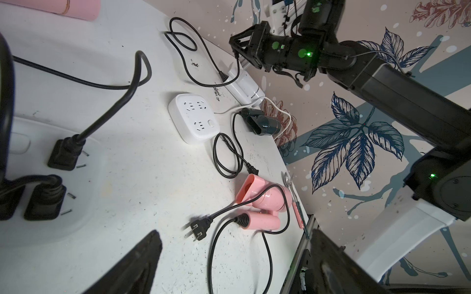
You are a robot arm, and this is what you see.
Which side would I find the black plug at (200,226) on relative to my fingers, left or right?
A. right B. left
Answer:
B.
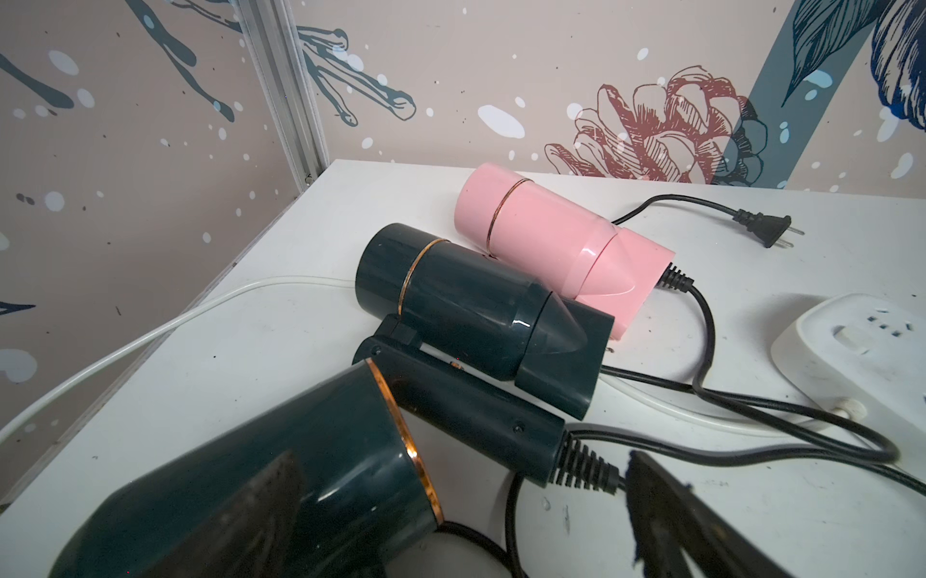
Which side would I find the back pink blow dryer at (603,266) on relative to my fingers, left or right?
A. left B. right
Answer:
B.
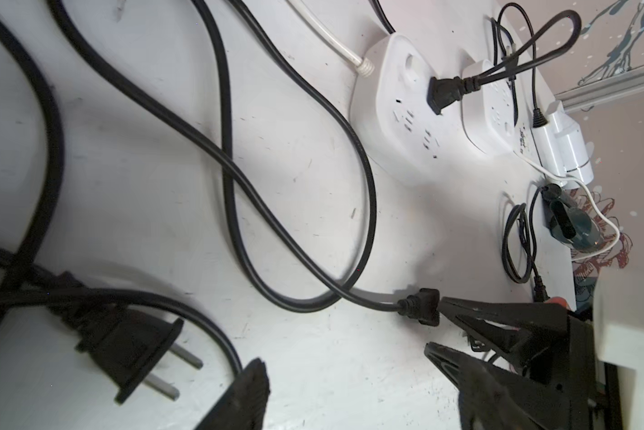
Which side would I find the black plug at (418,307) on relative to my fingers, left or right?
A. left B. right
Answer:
B.
